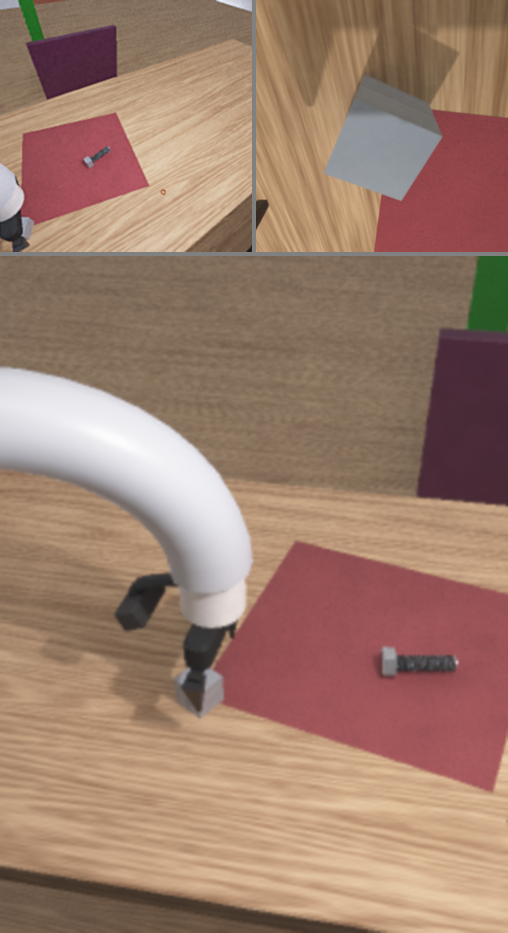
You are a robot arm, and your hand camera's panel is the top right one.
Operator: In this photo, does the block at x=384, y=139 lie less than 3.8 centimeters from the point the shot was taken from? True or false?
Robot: false
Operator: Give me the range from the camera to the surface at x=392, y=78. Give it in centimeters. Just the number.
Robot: 11.5
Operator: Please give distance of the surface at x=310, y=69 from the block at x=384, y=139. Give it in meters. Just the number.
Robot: 0.056
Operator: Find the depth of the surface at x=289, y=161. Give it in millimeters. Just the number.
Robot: 139
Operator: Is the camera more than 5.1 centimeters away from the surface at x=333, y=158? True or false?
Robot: true
